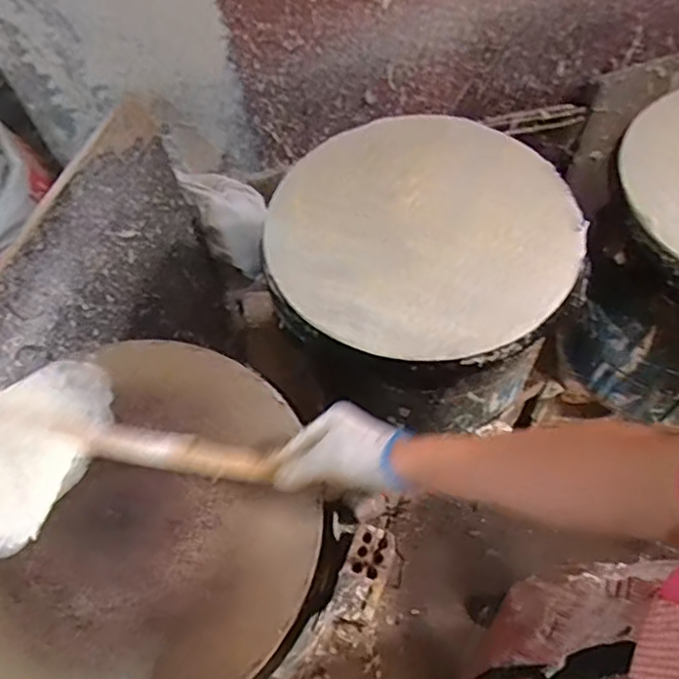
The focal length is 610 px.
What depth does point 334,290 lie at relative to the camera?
67.0 centimetres

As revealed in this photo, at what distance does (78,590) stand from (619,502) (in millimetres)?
445

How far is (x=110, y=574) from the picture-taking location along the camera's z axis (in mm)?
532

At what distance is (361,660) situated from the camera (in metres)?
1.097

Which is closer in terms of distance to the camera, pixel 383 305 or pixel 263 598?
pixel 263 598

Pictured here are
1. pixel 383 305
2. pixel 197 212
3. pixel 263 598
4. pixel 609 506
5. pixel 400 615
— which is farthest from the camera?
pixel 400 615

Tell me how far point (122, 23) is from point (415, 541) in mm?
954

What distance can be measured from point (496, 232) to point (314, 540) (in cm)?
38.9

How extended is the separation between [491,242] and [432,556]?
2.333ft

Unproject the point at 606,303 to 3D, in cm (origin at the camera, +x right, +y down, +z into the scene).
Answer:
(36.6, -4.8, 82.3)

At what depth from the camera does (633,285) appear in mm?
749

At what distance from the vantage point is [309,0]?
2.615 feet

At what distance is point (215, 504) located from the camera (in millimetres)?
560

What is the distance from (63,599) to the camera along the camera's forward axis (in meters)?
0.521

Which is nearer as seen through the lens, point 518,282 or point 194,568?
point 194,568

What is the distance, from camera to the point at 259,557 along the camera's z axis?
542 mm

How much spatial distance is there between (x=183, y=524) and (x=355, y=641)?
0.708 metres

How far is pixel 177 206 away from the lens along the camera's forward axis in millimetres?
973

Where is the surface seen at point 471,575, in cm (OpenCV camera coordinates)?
(25.7, 45.9, 115.1)

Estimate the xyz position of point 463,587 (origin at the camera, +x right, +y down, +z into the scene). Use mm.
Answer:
(243, 485, 1154)

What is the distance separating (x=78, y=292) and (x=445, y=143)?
19.24 inches

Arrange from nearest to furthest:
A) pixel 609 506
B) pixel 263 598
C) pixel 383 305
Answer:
pixel 609 506 < pixel 263 598 < pixel 383 305

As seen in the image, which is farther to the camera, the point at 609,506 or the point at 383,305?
the point at 383,305
